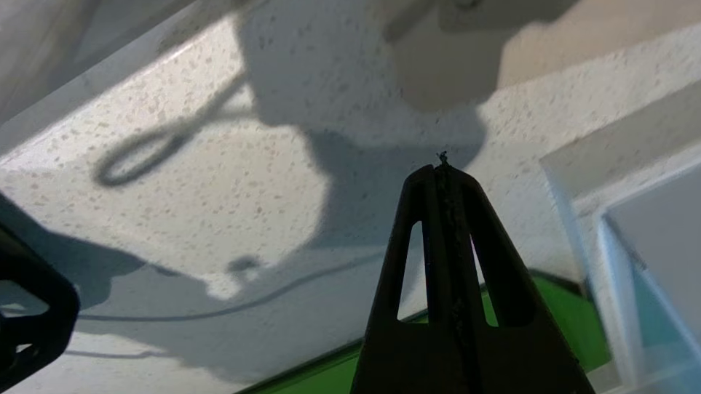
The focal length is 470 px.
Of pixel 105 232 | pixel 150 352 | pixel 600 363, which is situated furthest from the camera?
pixel 600 363

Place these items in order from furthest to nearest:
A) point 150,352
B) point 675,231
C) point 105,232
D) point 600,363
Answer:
point 600,363
point 150,352
point 105,232
point 675,231

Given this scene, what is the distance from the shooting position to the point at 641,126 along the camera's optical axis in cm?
26.1

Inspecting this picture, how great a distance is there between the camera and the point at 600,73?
0.246m

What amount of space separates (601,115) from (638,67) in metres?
0.034

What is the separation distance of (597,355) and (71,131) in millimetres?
505

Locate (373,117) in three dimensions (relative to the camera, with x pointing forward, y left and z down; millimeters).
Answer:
(252, -12, -43)

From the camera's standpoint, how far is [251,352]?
427mm

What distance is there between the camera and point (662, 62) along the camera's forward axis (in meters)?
0.245

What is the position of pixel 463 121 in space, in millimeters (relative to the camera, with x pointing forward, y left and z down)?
(262, -64, -43)

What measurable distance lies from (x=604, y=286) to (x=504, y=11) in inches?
9.47

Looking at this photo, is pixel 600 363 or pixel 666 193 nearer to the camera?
pixel 666 193

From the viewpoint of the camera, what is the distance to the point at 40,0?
56.7 centimetres

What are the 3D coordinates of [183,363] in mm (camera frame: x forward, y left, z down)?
(422, 145, 146)

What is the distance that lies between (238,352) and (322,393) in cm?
9.7

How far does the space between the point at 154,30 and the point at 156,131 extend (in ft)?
0.159

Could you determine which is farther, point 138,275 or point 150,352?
point 150,352

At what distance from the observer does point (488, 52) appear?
22.9 centimetres

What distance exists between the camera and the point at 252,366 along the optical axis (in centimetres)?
44.7

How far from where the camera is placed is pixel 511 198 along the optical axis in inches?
12.50

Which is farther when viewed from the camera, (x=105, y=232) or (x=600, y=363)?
(x=600, y=363)

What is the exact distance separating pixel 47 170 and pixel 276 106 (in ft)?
0.387

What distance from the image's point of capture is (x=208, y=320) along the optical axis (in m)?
0.377
